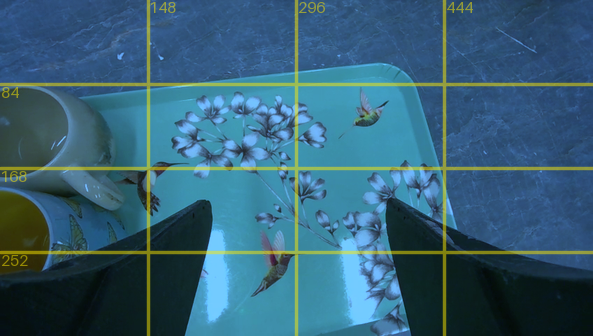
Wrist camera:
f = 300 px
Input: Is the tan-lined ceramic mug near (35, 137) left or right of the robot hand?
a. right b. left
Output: b.
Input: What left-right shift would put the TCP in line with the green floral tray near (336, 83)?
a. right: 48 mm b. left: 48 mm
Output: a.
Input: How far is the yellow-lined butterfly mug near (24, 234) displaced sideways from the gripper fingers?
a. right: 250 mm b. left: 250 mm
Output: b.
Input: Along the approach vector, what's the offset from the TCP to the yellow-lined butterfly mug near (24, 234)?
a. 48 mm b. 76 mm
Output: a.
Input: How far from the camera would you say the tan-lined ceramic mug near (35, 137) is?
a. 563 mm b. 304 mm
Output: b.
